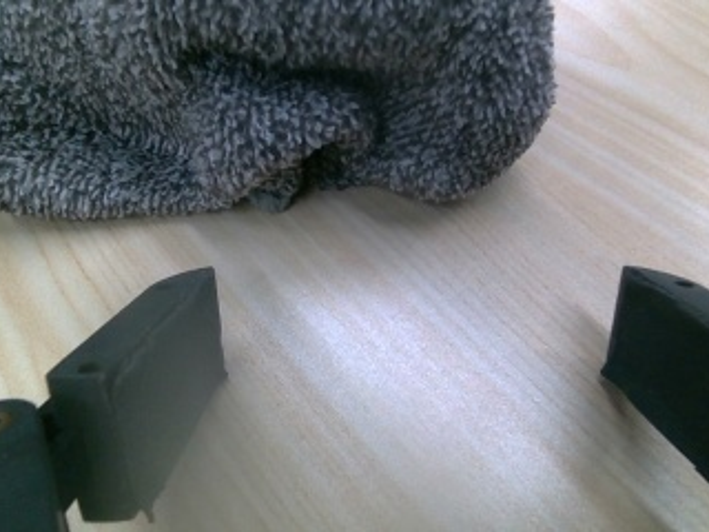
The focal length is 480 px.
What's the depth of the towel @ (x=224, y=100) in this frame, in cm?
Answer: approx. 10.6 centimetres
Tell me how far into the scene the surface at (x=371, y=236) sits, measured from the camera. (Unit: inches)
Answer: approx. 5.2 inches
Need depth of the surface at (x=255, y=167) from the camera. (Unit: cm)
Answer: approx. 11.4 centimetres
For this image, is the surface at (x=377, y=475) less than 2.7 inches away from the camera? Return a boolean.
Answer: false
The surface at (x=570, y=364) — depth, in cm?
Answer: approx. 11.3 centimetres
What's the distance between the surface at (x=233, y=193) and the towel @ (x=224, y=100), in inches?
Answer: approx. 1.0 inches
